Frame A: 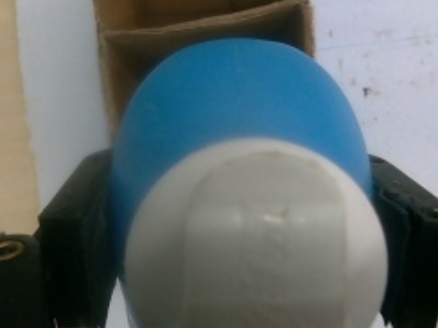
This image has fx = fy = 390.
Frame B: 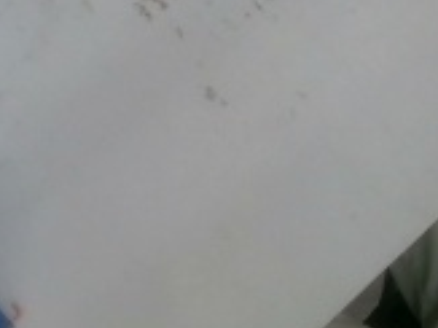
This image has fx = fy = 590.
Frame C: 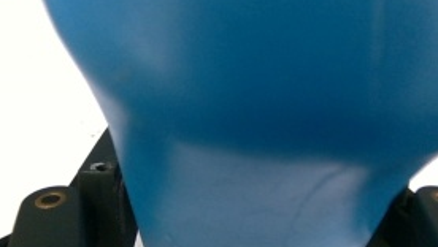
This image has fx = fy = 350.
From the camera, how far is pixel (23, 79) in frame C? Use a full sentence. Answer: Seen from the camera, pixel (23, 79) in frame C lies at a depth of 242 millimeters.
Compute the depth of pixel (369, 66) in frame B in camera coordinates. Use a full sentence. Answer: From the lens, pixel (369, 66) in frame B is about 399 millimeters away.
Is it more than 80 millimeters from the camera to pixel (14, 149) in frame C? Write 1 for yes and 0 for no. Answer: 1
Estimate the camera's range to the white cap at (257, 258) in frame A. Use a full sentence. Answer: The picture puts the white cap at (257, 258) in frame A at a depth of 61 millimeters.
